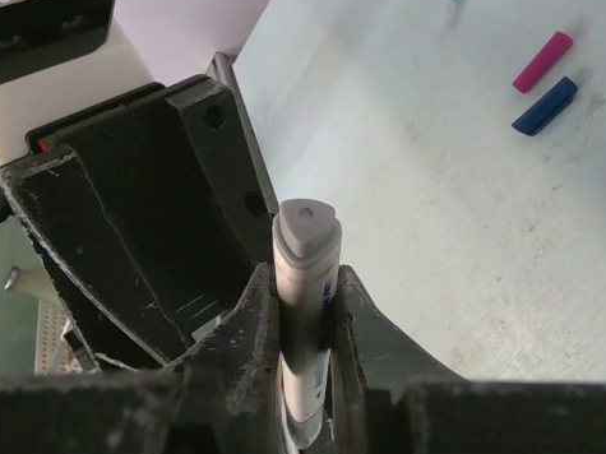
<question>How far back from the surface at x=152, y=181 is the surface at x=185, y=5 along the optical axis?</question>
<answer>Around 59.6 centimeters</answer>
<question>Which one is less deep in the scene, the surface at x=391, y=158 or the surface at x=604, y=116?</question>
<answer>The surface at x=604, y=116</answer>
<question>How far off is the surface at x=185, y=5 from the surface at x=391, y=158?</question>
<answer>Around 49.4 centimeters</answer>
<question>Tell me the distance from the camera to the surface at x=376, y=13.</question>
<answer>Around 50.8 centimeters</answer>
